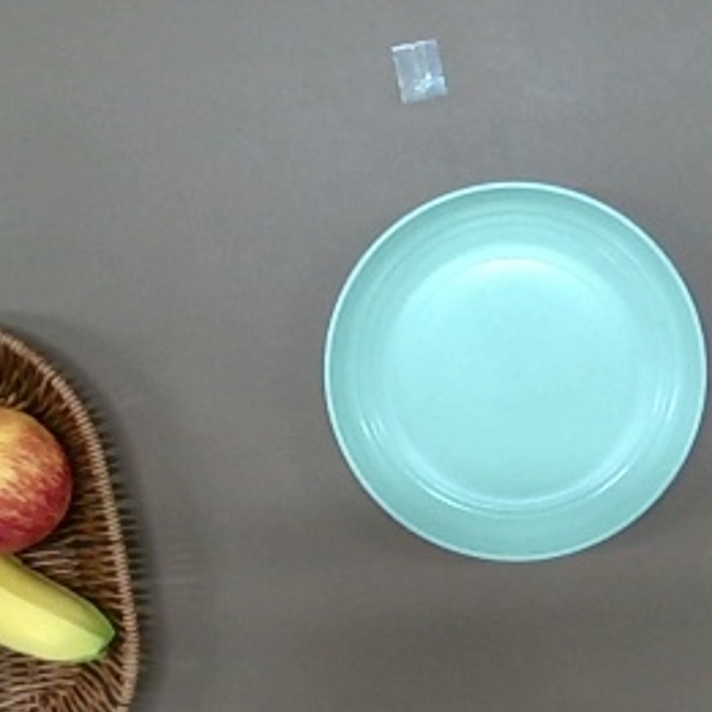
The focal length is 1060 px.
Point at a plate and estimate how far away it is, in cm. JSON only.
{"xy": [516, 358], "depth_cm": 56.7}
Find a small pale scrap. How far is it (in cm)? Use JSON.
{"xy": [413, 58], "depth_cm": 56.1}
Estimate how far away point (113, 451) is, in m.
0.589
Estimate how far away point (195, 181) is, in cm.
57.3
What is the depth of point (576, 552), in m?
0.582
